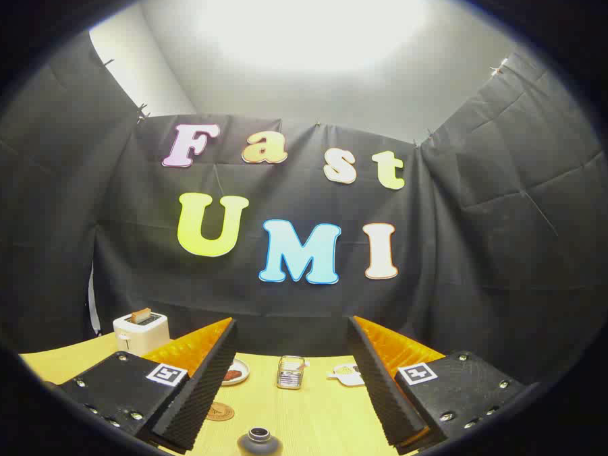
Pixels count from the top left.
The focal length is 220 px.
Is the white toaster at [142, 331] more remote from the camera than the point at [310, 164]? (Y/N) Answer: N
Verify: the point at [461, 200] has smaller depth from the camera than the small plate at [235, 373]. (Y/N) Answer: N
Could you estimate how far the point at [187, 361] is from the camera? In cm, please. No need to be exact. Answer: 8 cm
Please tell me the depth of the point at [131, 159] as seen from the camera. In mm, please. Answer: 936 mm
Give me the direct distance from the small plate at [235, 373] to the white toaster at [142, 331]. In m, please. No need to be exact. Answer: 0.32 m
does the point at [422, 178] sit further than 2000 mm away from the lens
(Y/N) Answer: N
